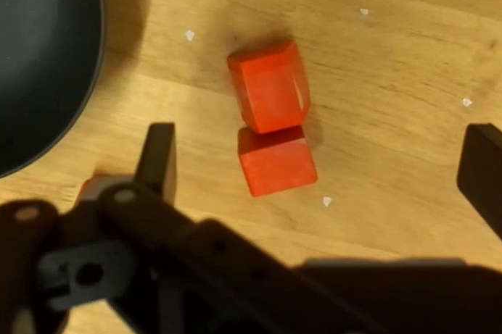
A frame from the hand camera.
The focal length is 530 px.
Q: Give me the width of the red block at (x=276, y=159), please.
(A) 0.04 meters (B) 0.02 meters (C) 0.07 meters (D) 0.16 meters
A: A
